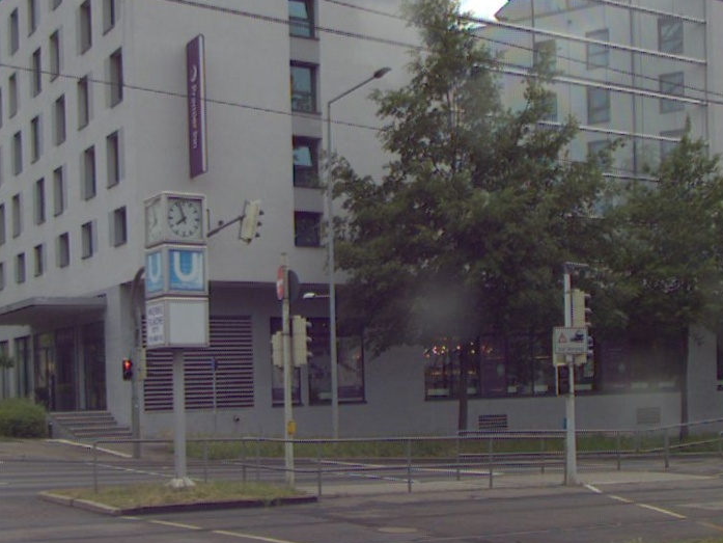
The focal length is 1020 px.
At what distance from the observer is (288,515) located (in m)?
13.3

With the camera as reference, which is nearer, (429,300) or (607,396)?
(429,300)

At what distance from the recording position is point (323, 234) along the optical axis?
4130cm

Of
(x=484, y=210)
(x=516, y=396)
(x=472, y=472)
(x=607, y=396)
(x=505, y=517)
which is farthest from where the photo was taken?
(x=607, y=396)

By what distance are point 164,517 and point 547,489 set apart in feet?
25.1

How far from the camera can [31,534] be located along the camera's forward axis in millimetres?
11317

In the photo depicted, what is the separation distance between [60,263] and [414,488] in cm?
2970

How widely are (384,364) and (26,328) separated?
17.1 meters

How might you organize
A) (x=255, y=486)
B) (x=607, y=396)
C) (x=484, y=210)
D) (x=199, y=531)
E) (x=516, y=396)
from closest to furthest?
(x=199, y=531), (x=255, y=486), (x=484, y=210), (x=516, y=396), (x=607, y=396)

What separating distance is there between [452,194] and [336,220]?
7485 millimetres

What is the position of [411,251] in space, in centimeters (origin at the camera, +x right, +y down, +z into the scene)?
(181, -68, 3939)

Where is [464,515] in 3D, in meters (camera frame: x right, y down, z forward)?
(1.37, 3.14, 13.68)

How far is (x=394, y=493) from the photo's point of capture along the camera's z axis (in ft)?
54.3

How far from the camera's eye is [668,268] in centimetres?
4236

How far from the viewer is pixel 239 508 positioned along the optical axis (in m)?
14.4

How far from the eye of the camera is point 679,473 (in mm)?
21058

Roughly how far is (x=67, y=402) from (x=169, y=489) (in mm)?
27578

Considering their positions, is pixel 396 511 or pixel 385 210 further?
pixel 385 210

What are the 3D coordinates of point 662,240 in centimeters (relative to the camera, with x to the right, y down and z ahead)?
(1200, -106, 4346)

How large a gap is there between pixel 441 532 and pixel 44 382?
115 feet

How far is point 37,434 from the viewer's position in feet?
109

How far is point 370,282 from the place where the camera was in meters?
34.5

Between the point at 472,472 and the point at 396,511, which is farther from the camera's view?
the point at 472,472
